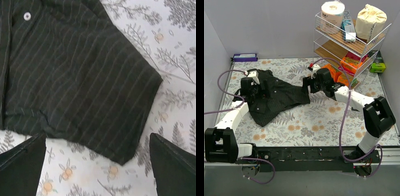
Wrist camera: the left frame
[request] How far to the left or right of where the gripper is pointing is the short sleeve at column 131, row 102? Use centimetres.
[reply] right by 3.9 cm
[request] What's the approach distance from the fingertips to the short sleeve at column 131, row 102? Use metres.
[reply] roughly 0.087 m
